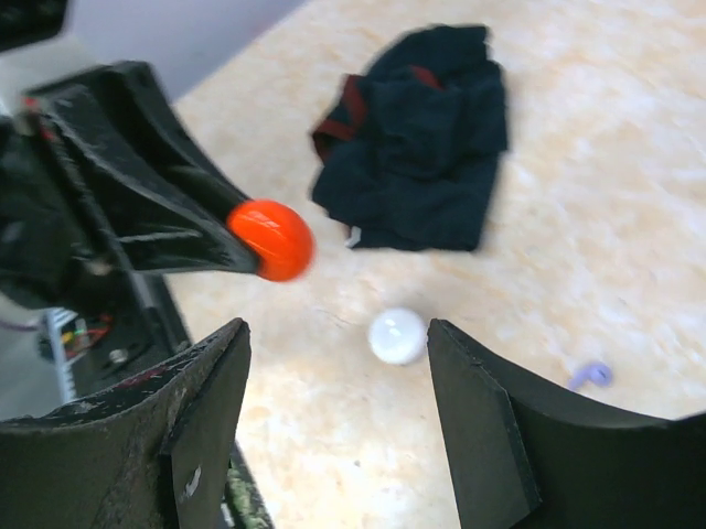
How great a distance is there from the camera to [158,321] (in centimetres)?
47.4

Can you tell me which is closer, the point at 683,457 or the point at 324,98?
the point at 683,457

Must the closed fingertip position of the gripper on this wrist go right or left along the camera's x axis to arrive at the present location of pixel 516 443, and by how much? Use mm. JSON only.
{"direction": "right", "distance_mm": 32}

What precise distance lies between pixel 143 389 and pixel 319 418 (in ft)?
1.00

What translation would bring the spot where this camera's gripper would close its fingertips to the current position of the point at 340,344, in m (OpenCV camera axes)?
(-0.008, 0.049, 0.244)

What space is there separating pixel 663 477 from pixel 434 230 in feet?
1.11

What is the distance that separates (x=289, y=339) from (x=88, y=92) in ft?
0.88

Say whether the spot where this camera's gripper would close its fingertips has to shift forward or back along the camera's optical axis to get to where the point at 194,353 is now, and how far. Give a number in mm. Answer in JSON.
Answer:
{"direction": "back", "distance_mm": 42}

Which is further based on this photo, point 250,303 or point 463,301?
point 250,303

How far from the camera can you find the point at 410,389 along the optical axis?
1.171ft

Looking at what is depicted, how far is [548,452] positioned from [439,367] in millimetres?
68

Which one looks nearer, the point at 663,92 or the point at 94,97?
the point at 94,97

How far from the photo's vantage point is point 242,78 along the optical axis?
1.977 ft

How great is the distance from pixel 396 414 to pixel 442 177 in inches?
8.40

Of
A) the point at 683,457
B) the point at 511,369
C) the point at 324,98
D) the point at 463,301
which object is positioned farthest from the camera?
the point at 324,98

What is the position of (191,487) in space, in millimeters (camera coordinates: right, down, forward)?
(-34, 46, 90)

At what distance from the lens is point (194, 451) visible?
3.62 inches

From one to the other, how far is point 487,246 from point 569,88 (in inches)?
7.50

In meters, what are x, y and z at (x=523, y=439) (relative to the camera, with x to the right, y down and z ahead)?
(0.029, 0.029, 0.072)

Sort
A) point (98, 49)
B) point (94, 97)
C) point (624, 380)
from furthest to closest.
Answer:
point (98, 49) > point (624, 380) > point (94, 97)

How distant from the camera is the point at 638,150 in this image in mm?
379

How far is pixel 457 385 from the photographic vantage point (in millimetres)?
111

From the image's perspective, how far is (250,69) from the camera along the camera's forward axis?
0.60m

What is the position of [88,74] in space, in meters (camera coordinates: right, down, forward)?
(-0.129, -0.095, 0.209)

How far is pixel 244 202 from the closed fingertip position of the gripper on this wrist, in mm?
115

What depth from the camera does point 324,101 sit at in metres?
0.53

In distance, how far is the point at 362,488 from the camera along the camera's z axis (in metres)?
0.34
